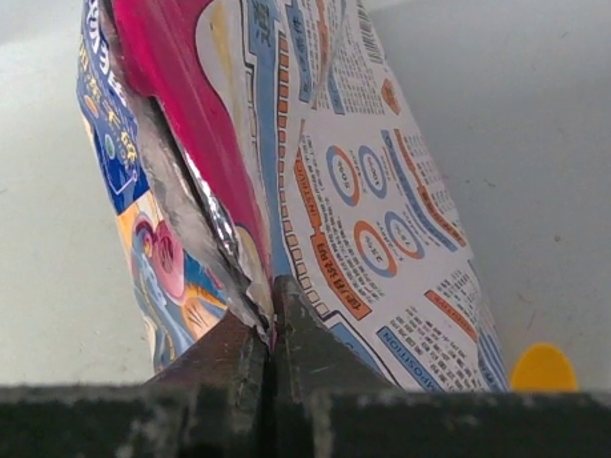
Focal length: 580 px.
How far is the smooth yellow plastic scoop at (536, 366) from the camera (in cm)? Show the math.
Actual span ≈ 3.8 cm
Opposite edges: (514, 366), (572, 368)
Span in pixels = sqrt((572 - 514)^2 + (368 - 366)^2) = 58 px
Depth = focal length * actual span / span in pixels = 580 * 3.8 / 58 = 38.0 cm
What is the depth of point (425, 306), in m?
0.20
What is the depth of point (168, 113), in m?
0.10
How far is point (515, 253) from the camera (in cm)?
39.1
